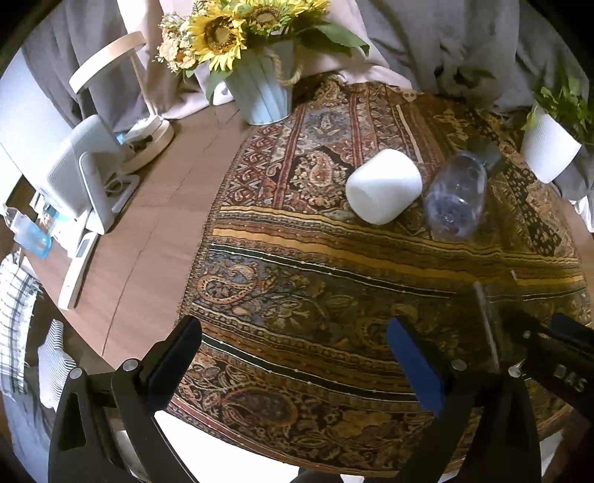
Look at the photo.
What distance separates point [238, 216] from the camera?
10.9in

Given point [349, 261] and point [169, 116], return the one farther from the camera.
Point [169, 116]

Please report the distance between the lens and point [345, 252].
9.2in

So how far away from us is point [123, 152] in this picture?
11.6in

Work out how far point [291, 179] is from the camera's viewpoint.
11.6in

Depth to point [177, 213], please.
11.8in

Tell me how far it is between point [169, 116] and point [238, 216].
19.0in

